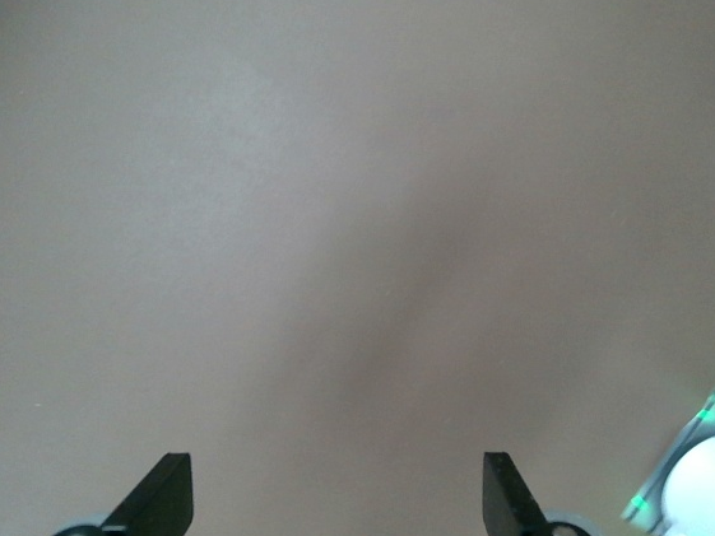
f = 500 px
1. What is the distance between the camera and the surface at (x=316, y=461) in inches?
20.4 inches
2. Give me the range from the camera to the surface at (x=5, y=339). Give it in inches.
18.2 inches
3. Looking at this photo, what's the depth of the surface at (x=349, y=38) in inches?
18.4 inches
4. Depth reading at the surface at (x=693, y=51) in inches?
20.3 inches
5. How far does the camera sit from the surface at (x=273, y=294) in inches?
19.3 inches
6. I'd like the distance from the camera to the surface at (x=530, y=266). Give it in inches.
20.6 inches
